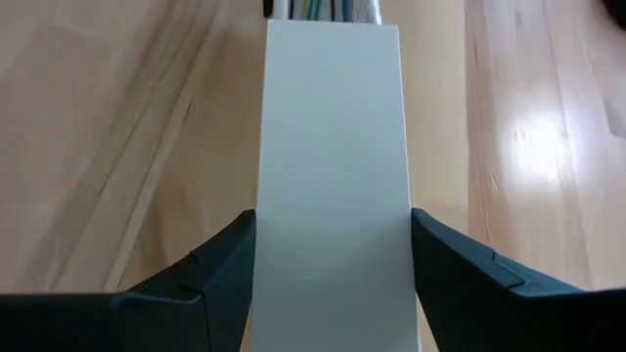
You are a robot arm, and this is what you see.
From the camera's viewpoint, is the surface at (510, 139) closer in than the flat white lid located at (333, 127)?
No
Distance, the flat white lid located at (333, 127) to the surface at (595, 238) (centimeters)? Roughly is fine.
Best guess: 21 cm.
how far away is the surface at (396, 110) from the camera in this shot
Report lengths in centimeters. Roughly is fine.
11 cm or so.
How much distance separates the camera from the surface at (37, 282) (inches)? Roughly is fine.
5 in, roughly.
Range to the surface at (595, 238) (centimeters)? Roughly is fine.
21 cm from the camera.
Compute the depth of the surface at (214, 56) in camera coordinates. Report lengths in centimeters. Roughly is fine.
About 19 cm.
